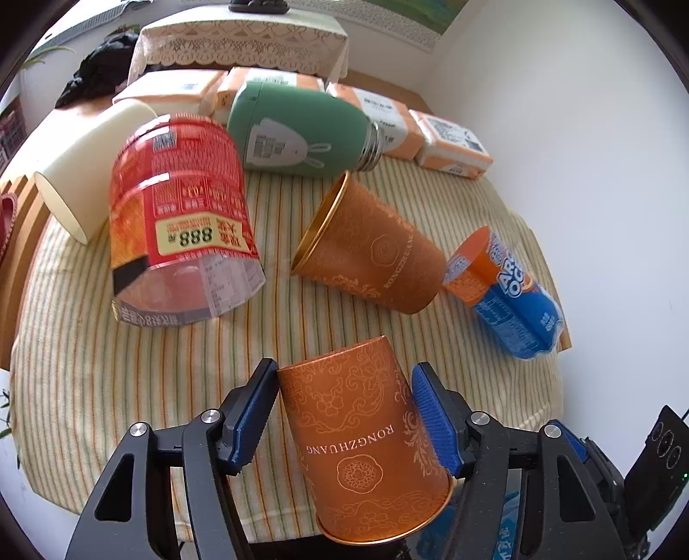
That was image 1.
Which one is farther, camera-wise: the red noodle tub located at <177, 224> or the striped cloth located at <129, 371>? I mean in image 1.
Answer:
the striped cloth
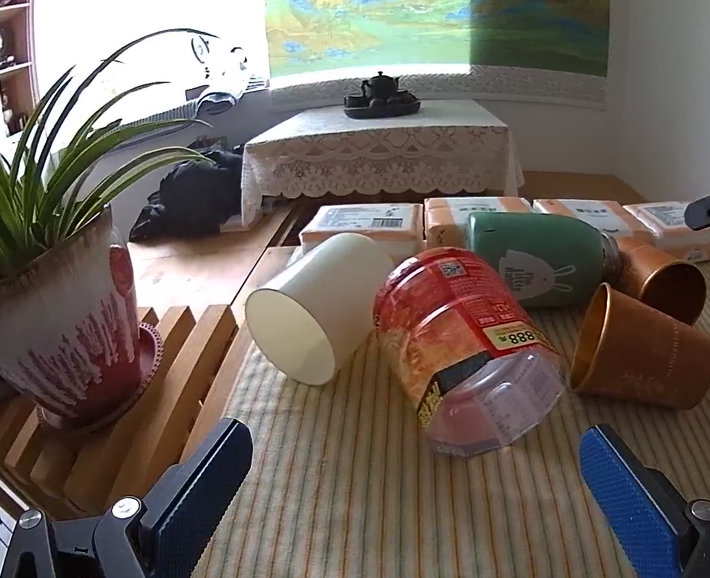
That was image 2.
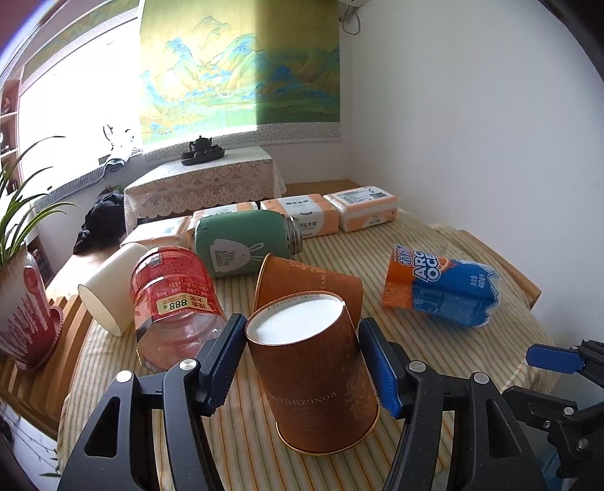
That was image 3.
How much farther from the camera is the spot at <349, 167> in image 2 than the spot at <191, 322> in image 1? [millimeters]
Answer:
890 millimetres
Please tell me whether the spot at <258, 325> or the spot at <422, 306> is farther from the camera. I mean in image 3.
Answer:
the spot at <422, 306>
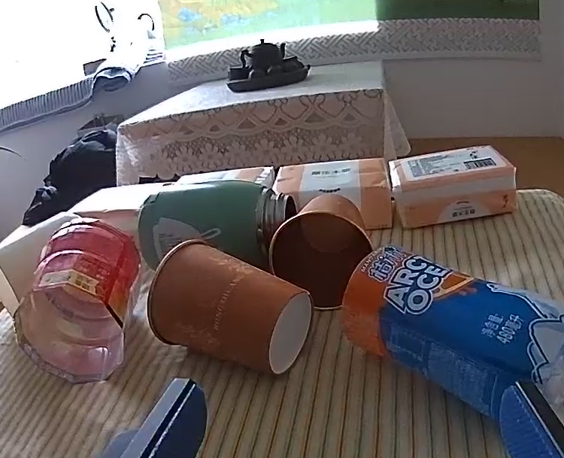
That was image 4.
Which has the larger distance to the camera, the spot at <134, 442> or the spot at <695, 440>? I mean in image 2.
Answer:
the spot at <134, 442>
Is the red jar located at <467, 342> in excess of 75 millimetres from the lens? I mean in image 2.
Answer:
yes
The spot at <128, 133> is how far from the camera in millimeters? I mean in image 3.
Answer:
1187 millimetres
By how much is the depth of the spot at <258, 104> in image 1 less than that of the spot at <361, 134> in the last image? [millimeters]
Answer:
936 millimetres
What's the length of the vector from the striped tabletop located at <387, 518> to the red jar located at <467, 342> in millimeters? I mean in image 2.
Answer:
100 millimetres
